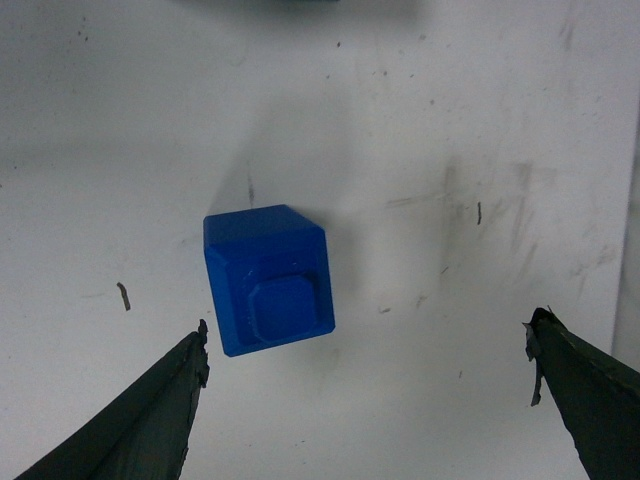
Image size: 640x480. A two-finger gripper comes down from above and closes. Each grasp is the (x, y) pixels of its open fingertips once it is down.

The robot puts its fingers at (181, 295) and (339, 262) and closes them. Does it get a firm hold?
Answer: Yes

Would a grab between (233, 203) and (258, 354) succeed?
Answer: Yes

